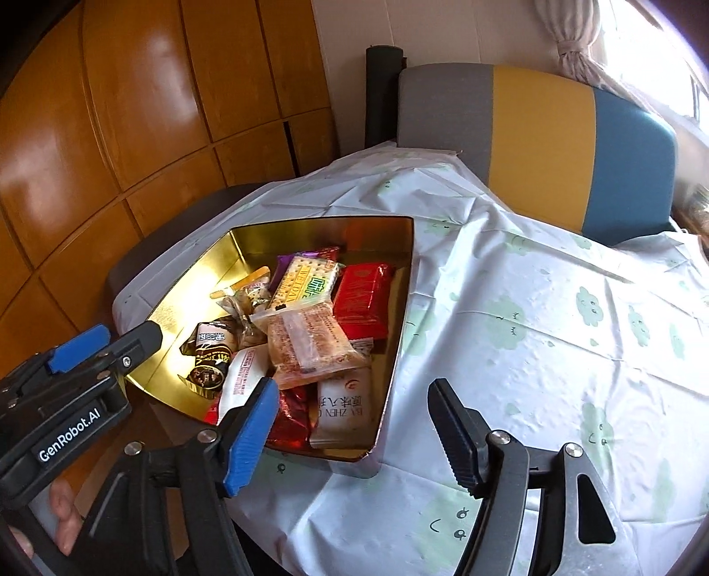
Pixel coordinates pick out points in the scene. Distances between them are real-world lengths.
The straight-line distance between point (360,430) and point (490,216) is 377 mm.
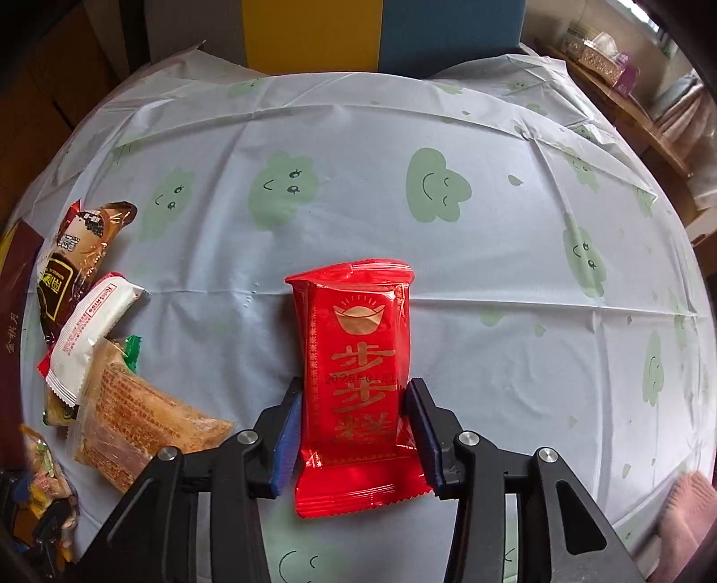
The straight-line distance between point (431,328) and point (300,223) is 92 mm.
